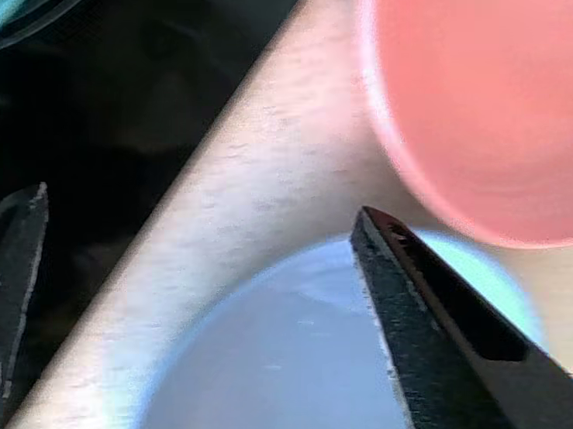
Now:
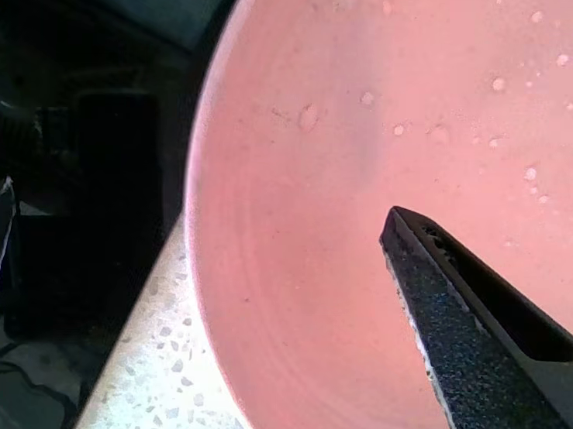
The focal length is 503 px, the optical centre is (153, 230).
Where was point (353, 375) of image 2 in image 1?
[405, 103]
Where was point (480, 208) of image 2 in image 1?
[502, 0]
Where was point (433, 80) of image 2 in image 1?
out of view
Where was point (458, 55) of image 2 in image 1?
out of view
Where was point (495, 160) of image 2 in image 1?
out of view
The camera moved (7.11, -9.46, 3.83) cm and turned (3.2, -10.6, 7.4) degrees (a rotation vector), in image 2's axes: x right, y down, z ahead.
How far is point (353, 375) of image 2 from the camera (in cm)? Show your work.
Match in image 1: (405, 103)
Lens distortion: small
Without the rotation = (405, 103) rotated by (-3.2, 10.6, -7.4) degrees = (510, 79)
Shift in y = 79 - 375 = -296 px
Pixels from centre = 79 - 230 = -151 px
Depth = (focal length * move down - pixels from centre * move ahead) / shift = (503 * (-9.46) - (-151) * 3.83) / (-296) = (-4758.38 - (-578.33)) / (-296) = -4180.05 / (-296) = 14.1 cm
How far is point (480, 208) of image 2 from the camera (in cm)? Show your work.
Match in image 1: (502, 0)
Lens distortion: small
Without the rotation = (502, 0) rotated by (-3.2, 10.6, -7.4) degrees = (610, -54)
Shift in y = -54 - 208 = -262 px
Pixels from centre = -54 - 230 = -284 px
Depth = (focal length * move down - pixels from centre * move ahead) / shift = (503 * (-9.46) - (-284) * 3.83) / (-262) = (-4758.38 - (-1087.72)) / (-262) = -3670.66 / (-262) = 14.0 cm
